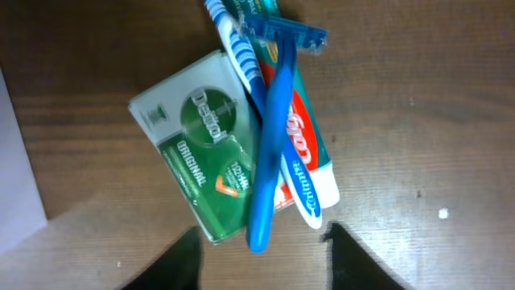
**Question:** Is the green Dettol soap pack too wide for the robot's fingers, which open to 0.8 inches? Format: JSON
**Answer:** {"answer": true}

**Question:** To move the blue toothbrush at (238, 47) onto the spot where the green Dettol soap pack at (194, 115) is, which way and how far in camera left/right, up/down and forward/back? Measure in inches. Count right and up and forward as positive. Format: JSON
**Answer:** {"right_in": -0.8, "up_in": -1.2, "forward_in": 0.1}

